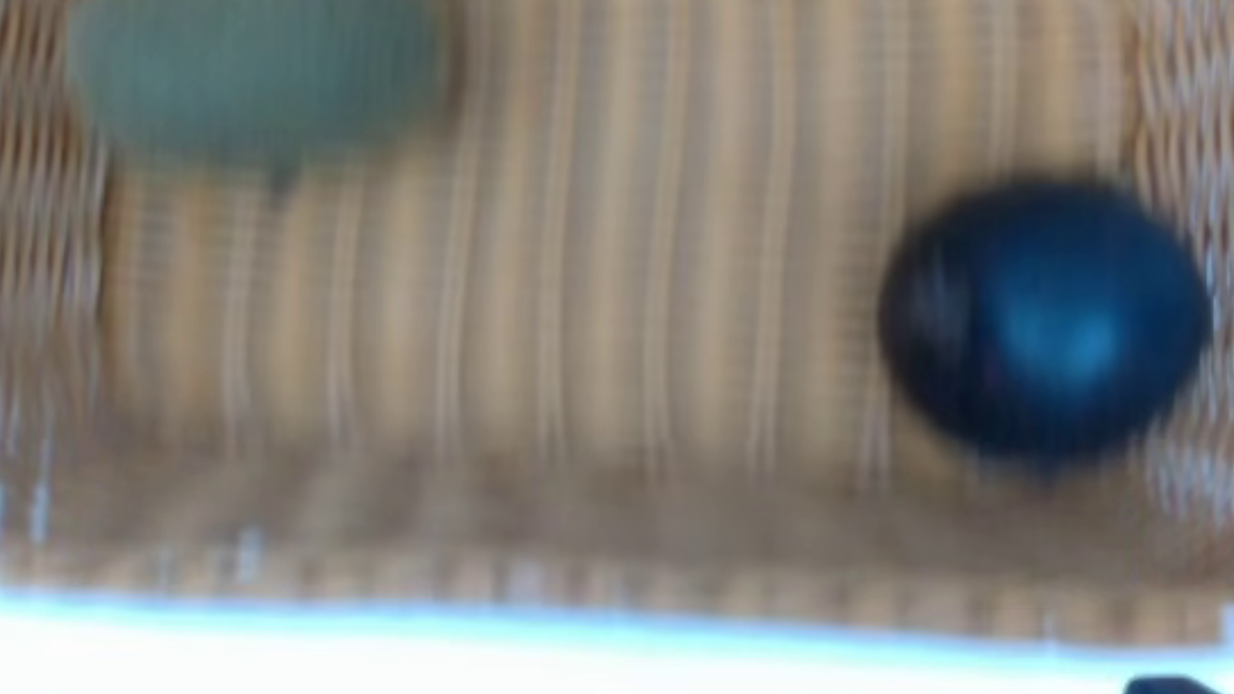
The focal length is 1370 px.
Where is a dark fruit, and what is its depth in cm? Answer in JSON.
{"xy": [1046, 310], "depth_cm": 27.6}
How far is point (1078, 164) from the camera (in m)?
0.317
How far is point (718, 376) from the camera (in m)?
0.316
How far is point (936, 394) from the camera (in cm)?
29.5
